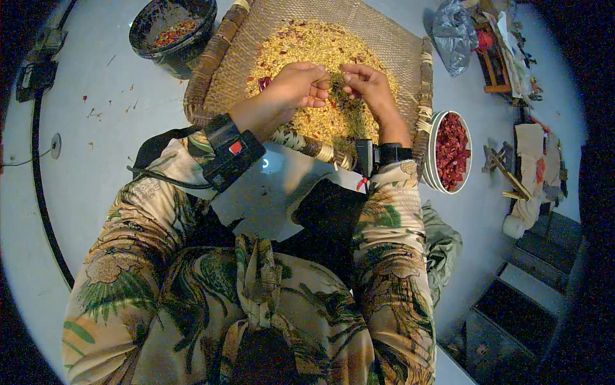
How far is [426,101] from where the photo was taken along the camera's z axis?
1.383 ft

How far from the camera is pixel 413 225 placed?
26.6 centimetres

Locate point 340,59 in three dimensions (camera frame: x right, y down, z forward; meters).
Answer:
(0.114, -0.324, 0.400)

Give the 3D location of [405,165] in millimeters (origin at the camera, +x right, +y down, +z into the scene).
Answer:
(179, -40, 281)

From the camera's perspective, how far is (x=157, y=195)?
7.24 inches

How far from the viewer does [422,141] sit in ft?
1.39

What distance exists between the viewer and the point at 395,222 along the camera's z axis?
0.919ft

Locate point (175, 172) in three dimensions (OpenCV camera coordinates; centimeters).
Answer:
(-13.7, -2.1, 19.5)

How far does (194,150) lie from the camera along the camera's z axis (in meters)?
0.20

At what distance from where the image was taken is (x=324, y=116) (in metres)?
0.45

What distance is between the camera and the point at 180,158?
199 mm

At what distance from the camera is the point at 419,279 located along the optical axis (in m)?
0.21
